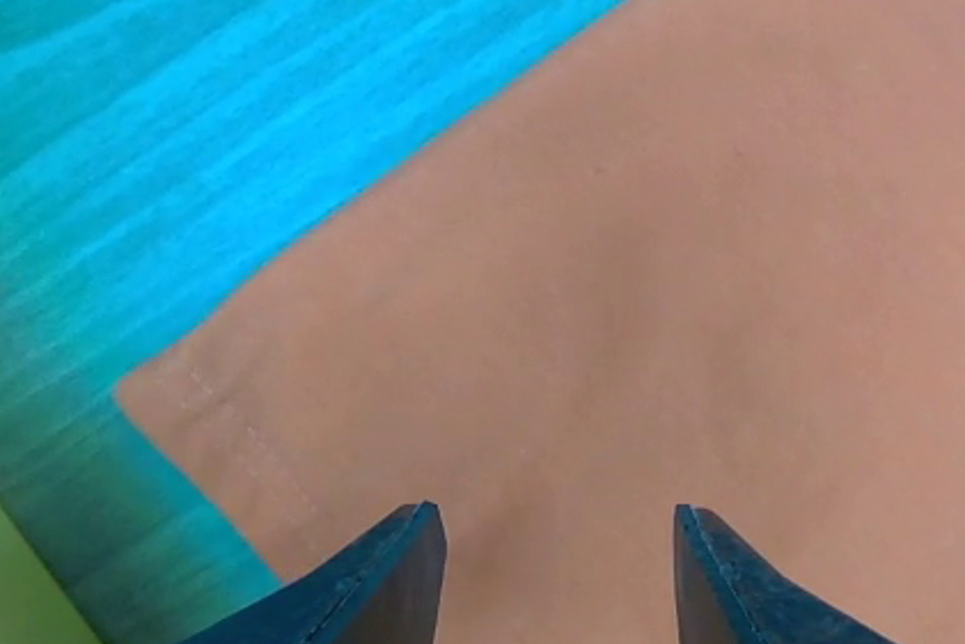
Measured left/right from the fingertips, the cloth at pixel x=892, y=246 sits 8 centimetres to the right.
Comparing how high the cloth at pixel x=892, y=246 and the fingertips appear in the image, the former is higher.
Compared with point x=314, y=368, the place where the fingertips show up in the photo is lower.
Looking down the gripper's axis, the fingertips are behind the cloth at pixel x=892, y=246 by 8 centimetres.
